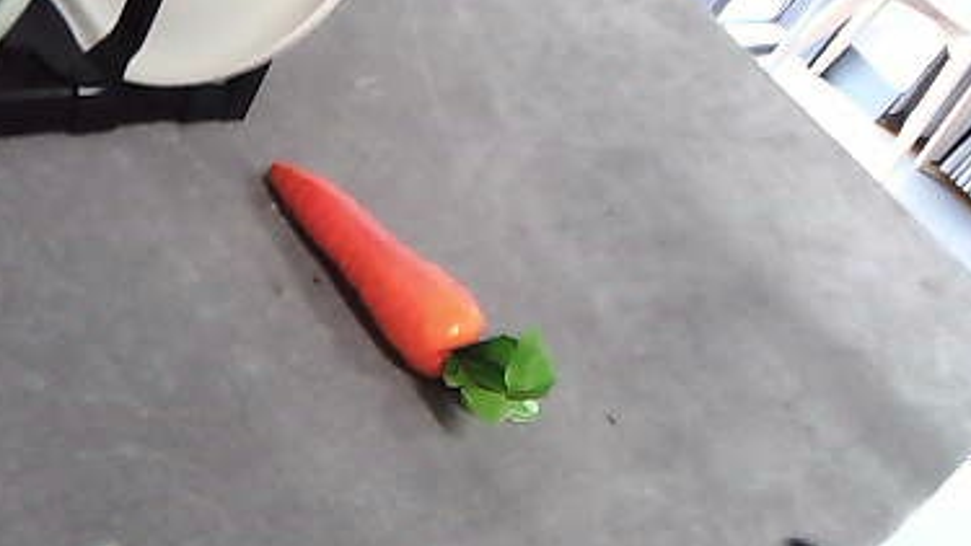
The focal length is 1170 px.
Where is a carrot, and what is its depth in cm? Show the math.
Pixel: (418, 304)
Endpoints: (376, 327), (427, 259)
Size in the image = √((427 - 376)² + (327 - 259)²) = 85 px
True size ≈ 4.1 cm
Distance from the camera = focal length · true size / size in the image = 1170 · 4.1 / 85 = 56.4 cm
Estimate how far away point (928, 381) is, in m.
0.802
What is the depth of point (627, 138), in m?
0.822
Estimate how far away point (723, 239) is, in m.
0.791
